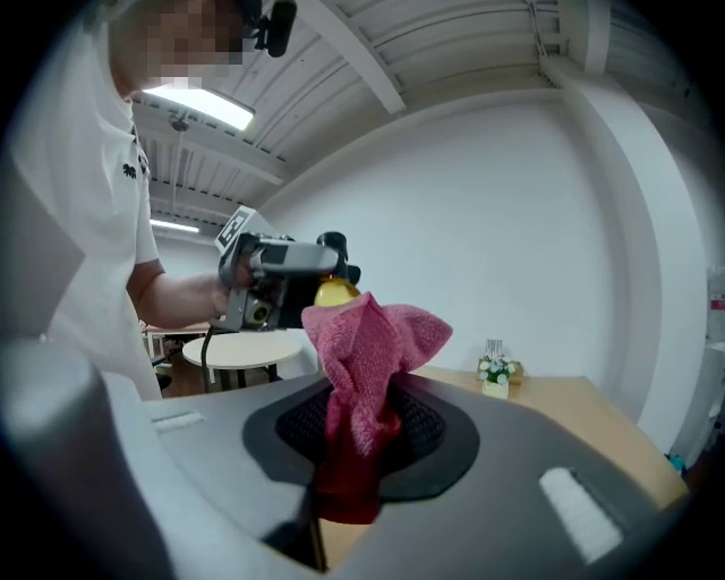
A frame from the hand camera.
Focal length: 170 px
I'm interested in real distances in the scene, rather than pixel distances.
Q: distance between the point at 417,247 and the point at 412,237? Reply in plain English. Answer: Estimated: 3 inches.
Give me the range from the camera to the point at 230,258. Reply in plain English. Answer: 6 inches or so.
When you look at this photo, can you tell me which of the two, the point at 334,180 or the point at 373,269, is positioned farther away from the camera that took it? Reply in plain English. Answer: The point at 334,180 sits farther back.
